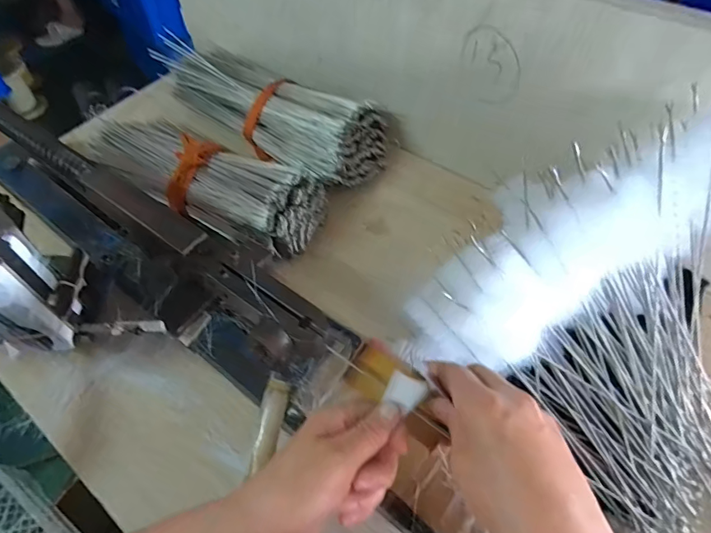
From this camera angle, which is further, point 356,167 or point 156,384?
point 356,167

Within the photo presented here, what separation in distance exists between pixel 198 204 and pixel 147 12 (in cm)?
184.3

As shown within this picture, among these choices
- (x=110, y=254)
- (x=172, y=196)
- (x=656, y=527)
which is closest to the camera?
(x=656, y=527)

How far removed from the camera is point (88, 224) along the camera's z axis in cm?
56.2

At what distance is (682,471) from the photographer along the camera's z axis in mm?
433

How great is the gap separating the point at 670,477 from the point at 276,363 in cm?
37.8

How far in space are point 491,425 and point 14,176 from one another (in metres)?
0.730

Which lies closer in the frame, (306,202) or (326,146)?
(306,202)

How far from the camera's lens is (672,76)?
0.427m

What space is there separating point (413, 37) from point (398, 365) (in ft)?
1.438

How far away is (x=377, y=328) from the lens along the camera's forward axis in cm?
57.9

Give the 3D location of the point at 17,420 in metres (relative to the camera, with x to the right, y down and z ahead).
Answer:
(-0.362, 0.165, 0.432)

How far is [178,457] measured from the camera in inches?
16.84

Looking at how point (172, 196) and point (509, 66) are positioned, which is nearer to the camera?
point (509, 66)

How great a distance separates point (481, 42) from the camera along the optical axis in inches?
20.03

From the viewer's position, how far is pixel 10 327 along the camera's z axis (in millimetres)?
373

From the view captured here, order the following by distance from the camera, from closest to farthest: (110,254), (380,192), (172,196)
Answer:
(110,254) → (172,196) → (380,192)

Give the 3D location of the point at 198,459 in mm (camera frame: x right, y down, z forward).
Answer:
(-161, 198, 431)

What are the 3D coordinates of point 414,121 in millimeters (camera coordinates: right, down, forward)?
(86, -215, 653)

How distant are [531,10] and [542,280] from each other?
0.934 feet

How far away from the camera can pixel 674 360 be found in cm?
44.1

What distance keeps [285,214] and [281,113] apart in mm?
206

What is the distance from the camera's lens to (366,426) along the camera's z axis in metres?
0.291
